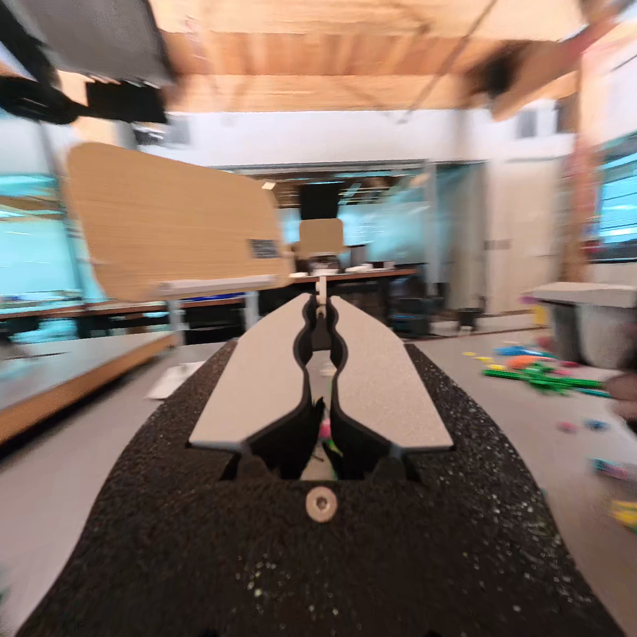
Question: Please determine how far apart the surface at 594,95 and the surface at 593,18 are. I need it in m.
Answer: Roughly 0.67 m.

Question: Say the depth of the surface at 275,194. I need it in m.
Answer: Roughly 3.89 m.

Question: is the surface at 22,114 further away than 1 m from cam
Answer: Yes.

Question: Tell me the distance from the viewpoint to the surface at 484,129. I need it in m.
Answer: Roughly 3.97 m.

Question: Could you work out the distance between the surface at 275,194 and the surface at 22,114 (m)?
Answer: Roughly 2.72 m.

